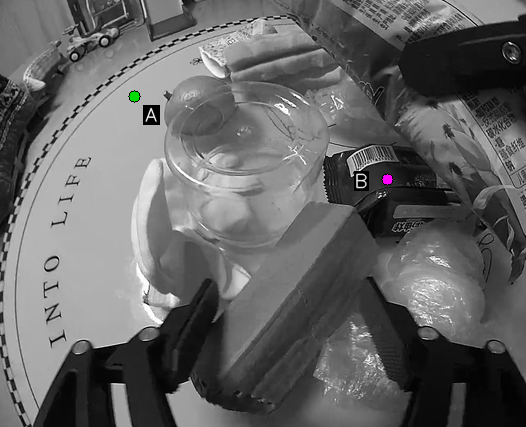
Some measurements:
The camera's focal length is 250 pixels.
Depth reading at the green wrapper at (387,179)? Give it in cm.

Around 11.9 centimetres.

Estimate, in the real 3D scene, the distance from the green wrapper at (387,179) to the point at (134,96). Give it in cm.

Around 29.7 centimetres.

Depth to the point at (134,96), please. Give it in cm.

Around 26.3 centimetres.

